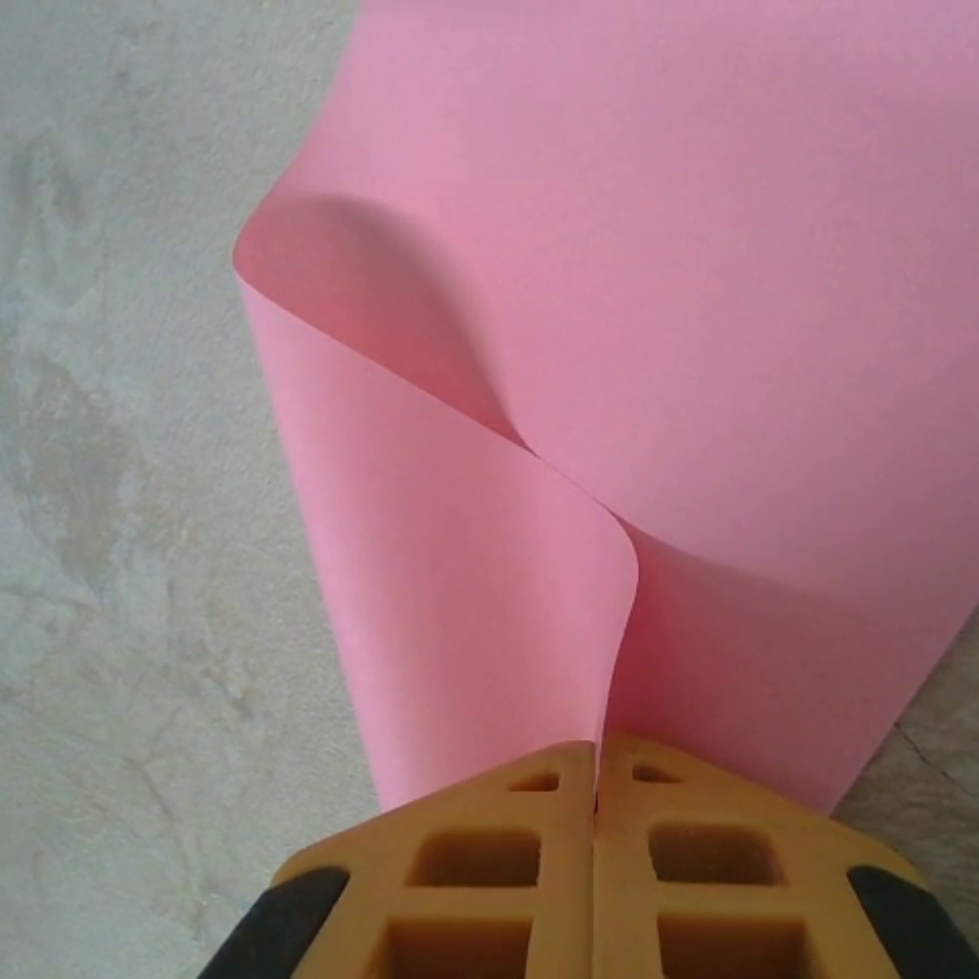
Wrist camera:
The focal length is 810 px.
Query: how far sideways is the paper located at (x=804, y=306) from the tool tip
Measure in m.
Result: right 0.019 metres
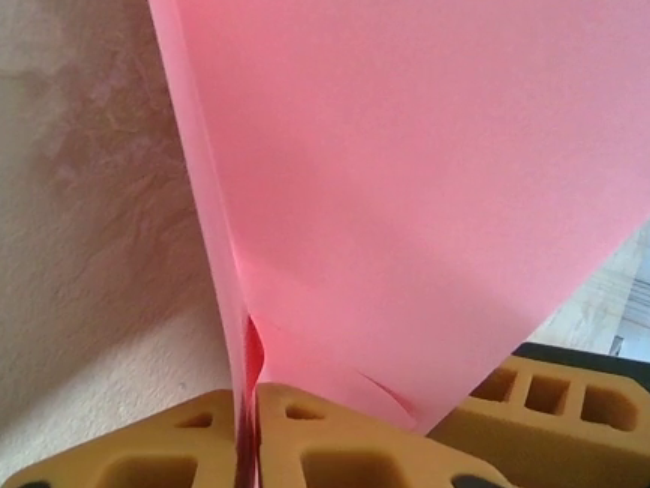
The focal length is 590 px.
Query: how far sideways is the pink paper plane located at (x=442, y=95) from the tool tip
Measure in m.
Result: right 0.031 metres
